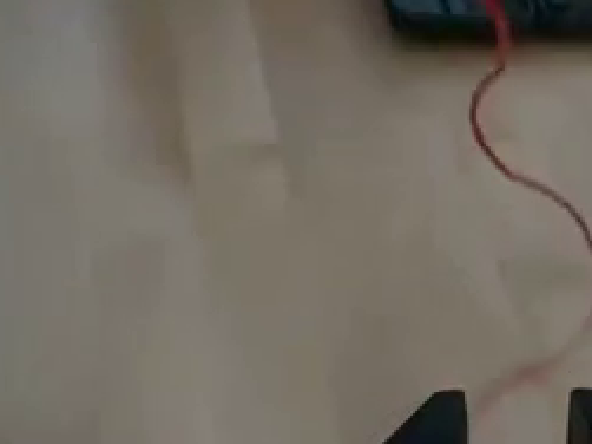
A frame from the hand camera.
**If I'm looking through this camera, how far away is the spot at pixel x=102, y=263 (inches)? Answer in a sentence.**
The camera is separated from the spot at pixel x=102, y=263 by 13.9 in.

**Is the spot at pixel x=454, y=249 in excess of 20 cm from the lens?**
Yes

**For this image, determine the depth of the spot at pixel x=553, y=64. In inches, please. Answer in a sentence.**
Relative to the camera, the spot at pixel x=553, y=64 sits at a depth of 17.6 in.

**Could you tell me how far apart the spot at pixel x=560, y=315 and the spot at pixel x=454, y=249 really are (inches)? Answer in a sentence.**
Measured point to point, the spot at pixel x=560, y=315 and the spot at pixel x=454, y=249 are 2.3 in apart.

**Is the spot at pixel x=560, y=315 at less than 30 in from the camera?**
Yes

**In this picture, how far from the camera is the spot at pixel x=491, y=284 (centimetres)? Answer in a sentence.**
The camera sees the spot at pixel x=491, y=284 at a depth of 33.6 cm.

